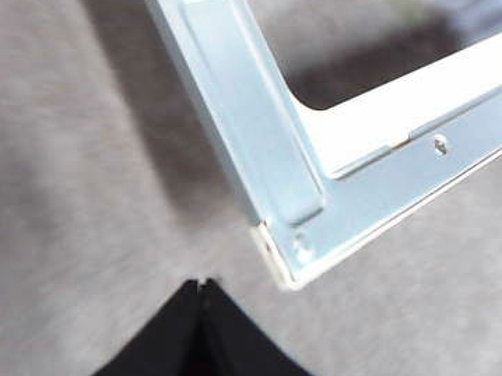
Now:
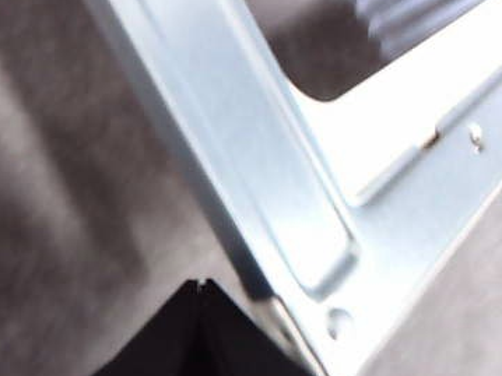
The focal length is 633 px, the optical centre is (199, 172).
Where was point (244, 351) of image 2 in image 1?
on the gripper
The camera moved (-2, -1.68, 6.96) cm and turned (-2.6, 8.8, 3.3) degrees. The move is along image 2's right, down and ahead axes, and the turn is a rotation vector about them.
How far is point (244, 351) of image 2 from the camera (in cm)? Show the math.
Same point in image 1: it moves with the camera, so can't triangulate
Estimated depth ≈ 9.8 cm
